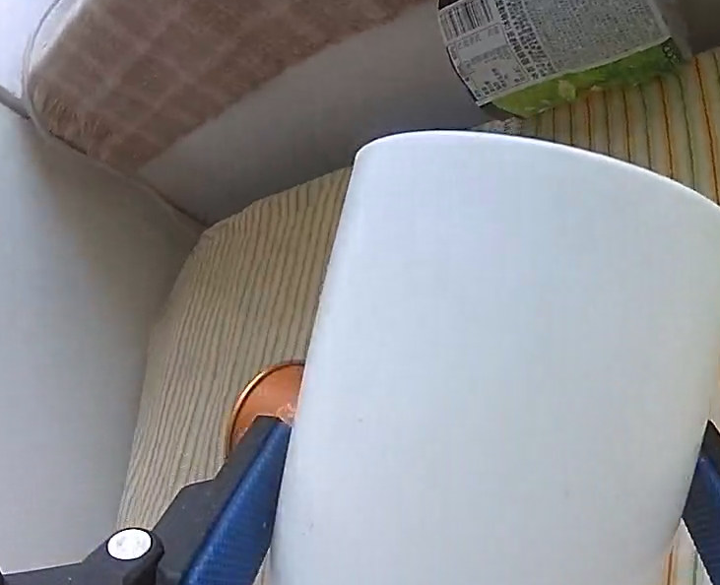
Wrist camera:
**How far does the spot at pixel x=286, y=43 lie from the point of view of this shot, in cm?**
Roughly 35.2 cm.

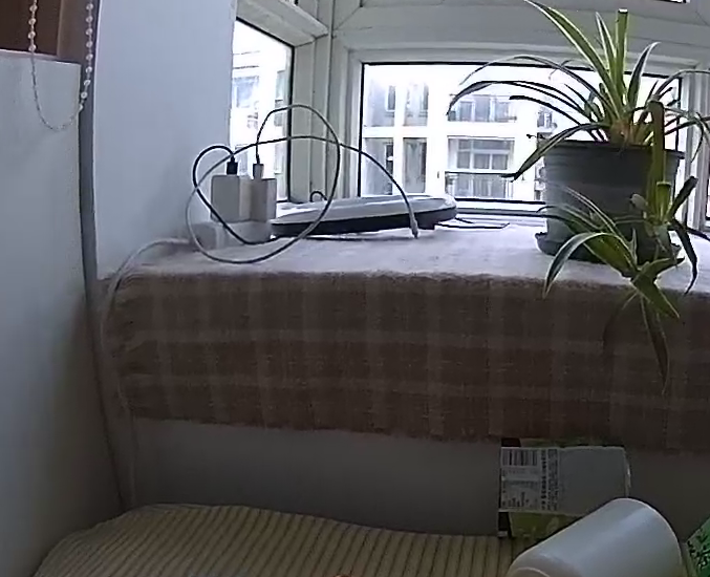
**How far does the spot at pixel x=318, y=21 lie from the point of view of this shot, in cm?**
Roughly 117.3 cm.

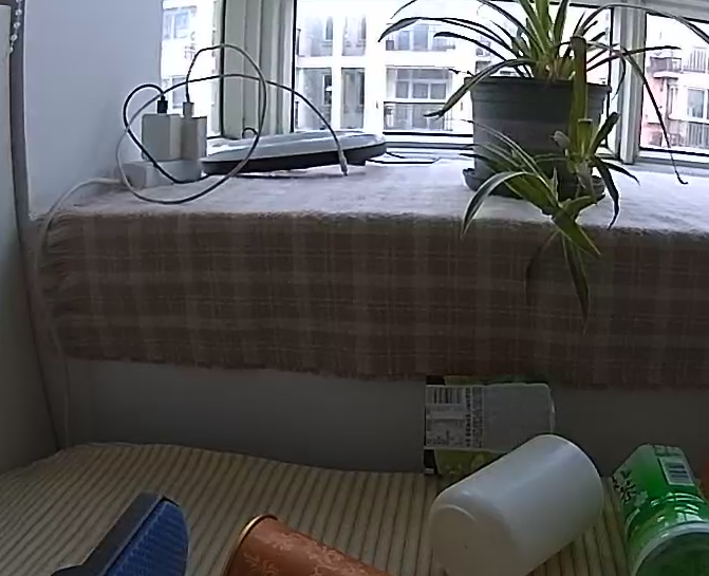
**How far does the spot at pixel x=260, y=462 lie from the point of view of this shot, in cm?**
Roughly 52.0 cm.

